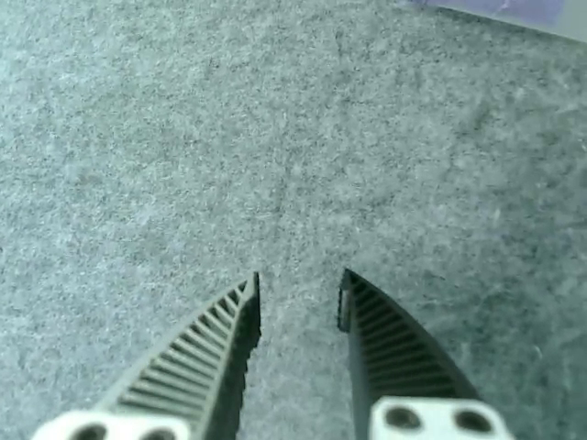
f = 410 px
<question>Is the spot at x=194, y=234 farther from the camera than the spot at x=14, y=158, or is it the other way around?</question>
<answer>the spot at x=14, y=158</answer>
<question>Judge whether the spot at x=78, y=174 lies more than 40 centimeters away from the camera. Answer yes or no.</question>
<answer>no</answer>
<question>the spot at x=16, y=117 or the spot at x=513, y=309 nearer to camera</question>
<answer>the spot at x=513, y=309</answer>
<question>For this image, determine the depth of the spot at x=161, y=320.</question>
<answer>18.2 centimeters</answer>
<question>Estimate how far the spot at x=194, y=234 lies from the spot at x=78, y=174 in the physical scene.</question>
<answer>7.7 centimeters</answer>
